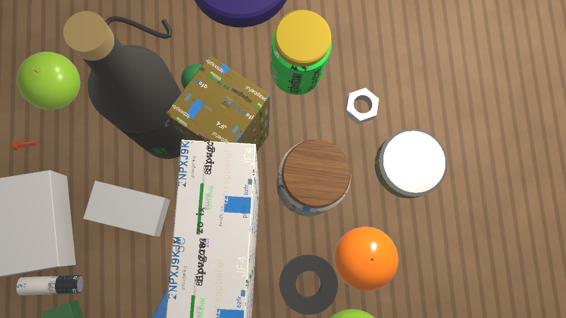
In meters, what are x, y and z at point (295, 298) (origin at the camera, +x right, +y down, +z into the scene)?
(0.015, 0.167, 0.592)

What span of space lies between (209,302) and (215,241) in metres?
0.041

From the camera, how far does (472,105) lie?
2.172 ft

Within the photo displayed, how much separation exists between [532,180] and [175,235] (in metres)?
0.501

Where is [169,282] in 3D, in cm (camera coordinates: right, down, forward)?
(-7.8, 8.5, 34.0)

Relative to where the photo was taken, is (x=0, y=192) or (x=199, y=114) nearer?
(x=199, y=114)

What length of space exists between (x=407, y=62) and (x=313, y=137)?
16.5cm

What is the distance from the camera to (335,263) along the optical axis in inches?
22.88

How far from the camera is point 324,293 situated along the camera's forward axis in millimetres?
595

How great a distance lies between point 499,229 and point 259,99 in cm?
37.2

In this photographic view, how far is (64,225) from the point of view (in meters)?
0.593

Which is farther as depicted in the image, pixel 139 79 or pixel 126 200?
pixel 126 200

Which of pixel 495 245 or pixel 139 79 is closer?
pixel 139 79

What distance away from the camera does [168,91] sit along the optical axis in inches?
17.93

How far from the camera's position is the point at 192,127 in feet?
1.516

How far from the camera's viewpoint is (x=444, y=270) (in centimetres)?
62.3

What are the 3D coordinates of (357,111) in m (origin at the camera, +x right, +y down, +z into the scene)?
(0.095, -0.060, 0.633)

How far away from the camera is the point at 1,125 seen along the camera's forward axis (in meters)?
0.634

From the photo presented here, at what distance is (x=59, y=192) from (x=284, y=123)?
0.287 m

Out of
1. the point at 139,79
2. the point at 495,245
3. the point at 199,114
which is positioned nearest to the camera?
the point at 139,79

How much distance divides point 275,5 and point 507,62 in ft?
1.061

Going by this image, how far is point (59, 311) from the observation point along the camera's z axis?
22.51 inches

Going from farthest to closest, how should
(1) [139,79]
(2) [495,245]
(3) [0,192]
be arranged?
(2) [495,245] > (3) [0,192] > (1) [139,79]
